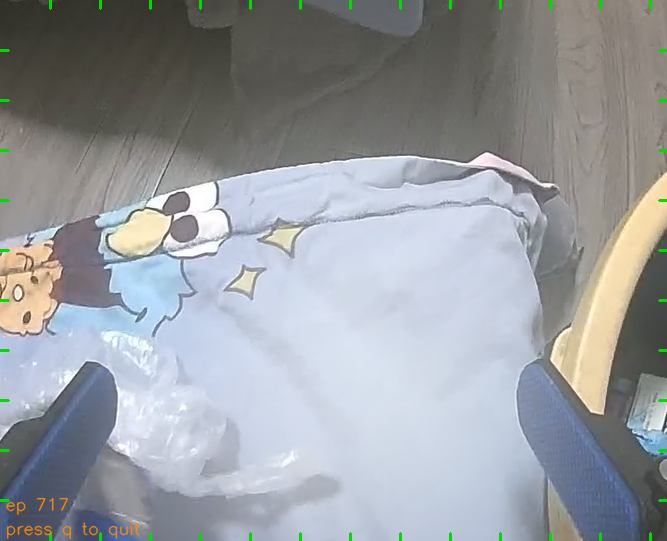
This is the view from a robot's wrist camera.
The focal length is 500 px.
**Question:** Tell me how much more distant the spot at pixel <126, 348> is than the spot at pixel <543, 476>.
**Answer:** 0.035 m.

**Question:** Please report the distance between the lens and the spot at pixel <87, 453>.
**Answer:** 0.093 m.

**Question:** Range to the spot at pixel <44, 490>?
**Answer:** 0.073 m.

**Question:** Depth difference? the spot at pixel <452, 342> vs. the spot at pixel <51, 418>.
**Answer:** 0.100 m.

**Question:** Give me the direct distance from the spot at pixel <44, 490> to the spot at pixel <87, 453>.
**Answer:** 0.020 m.

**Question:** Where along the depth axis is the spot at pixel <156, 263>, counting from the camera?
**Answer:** 0.210 m.

